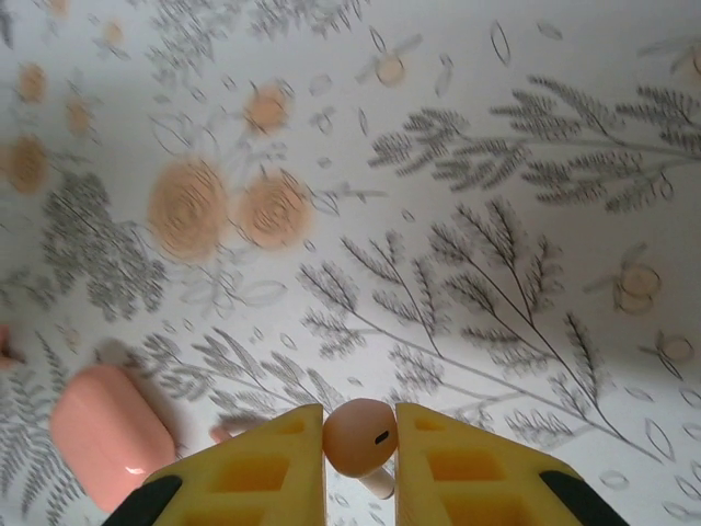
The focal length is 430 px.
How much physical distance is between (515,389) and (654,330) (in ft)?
0.136

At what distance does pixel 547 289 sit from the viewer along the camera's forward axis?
0.415 feet

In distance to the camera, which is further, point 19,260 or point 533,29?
point 19,260

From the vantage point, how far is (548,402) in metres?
0.127

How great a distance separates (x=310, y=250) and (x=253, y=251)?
25 mm

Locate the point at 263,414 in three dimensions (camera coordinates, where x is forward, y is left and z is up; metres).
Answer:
(0.165, 0.035, -0.059)

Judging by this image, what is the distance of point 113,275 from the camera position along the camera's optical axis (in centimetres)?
19.3

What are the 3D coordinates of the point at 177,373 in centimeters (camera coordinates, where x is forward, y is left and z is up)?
(18.1, 7.5, -4.7)

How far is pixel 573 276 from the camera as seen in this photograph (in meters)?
0.124

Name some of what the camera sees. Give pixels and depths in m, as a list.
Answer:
- earbuds [358,437]: 0.082 m

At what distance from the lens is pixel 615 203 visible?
0.119m

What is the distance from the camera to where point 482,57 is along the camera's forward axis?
5.15 inches

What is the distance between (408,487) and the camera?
61mm

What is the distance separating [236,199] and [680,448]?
16.3 centimetres

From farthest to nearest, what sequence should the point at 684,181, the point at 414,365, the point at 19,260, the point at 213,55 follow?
the point at 19,260 > the point at 213,55 > the point at 414,365 > the point at 684,181

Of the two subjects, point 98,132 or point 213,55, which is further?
point 98,132

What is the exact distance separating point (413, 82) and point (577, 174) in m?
0.059

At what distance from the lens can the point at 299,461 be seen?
0.067 metres
